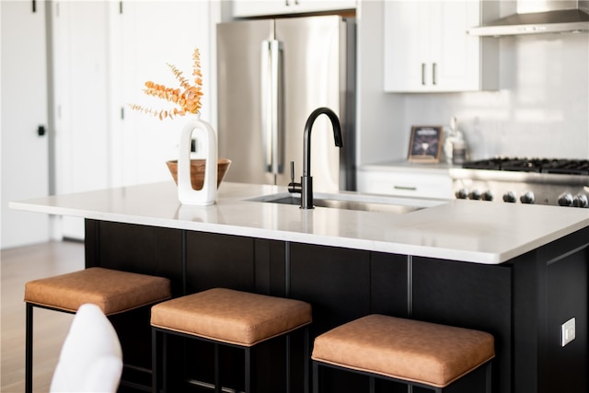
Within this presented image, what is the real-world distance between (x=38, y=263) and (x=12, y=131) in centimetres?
125

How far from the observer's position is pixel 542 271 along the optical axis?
107 inches

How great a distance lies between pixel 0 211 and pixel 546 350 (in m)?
5.23

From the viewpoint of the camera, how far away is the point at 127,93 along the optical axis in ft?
21.2

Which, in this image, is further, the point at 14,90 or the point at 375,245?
the point at 14,90

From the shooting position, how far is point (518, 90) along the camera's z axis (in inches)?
212

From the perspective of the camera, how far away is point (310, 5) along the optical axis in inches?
214

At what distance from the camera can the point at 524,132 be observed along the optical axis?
17.7ft

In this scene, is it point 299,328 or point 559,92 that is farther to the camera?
point 559,92

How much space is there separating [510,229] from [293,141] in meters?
2.74

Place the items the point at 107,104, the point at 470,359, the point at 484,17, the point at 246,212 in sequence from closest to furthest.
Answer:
the point at 470,359
the point at 246,212
the point at 484,17
the point at 107,104

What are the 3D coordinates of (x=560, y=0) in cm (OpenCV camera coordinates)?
(151, -111, 488)

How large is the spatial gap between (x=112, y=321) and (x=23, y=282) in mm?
2323

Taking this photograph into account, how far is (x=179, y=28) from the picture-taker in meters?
5.95

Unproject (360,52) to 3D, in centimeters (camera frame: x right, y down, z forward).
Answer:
(40, -88, 529)

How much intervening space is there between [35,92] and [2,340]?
315 cm

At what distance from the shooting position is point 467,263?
280cm

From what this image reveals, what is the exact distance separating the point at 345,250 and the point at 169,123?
3.41m

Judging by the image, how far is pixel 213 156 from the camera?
3428mm

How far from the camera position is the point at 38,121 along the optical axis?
716 cm

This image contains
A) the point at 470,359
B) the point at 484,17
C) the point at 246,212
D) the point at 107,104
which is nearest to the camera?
the point at 470,359

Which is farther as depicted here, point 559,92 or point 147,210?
point 559,92

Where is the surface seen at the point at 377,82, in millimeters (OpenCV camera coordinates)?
(531, -727, 5477)
